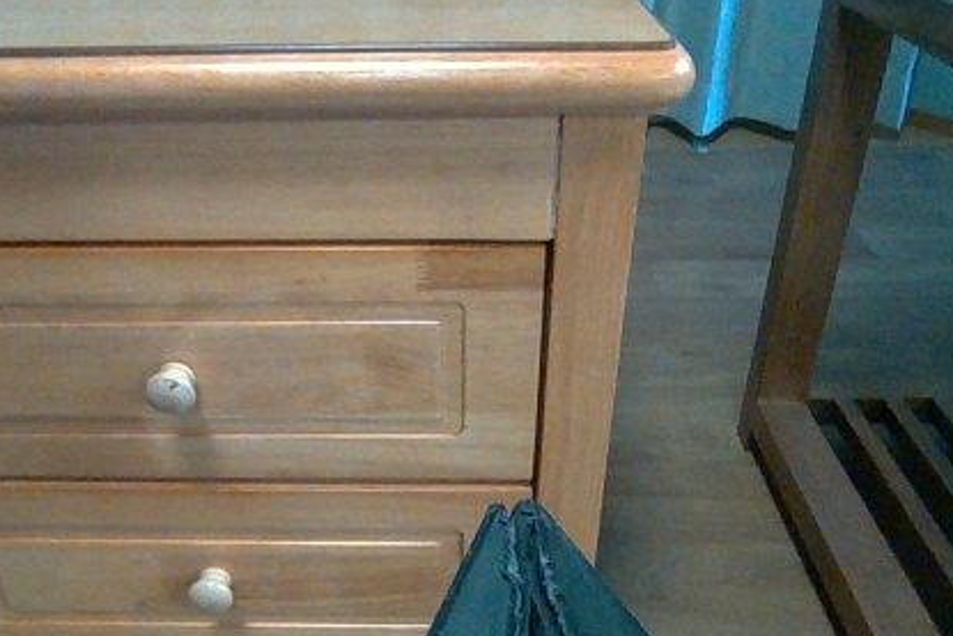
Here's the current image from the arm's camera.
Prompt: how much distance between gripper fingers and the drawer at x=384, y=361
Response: Approx. 36.1 centimetres

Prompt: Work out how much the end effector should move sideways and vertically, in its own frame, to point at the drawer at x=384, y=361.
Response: 2.7 centimetres to the left; 17.8 centimetres down

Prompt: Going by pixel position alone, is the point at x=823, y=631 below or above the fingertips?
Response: Below

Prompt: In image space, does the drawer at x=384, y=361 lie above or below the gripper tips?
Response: Above

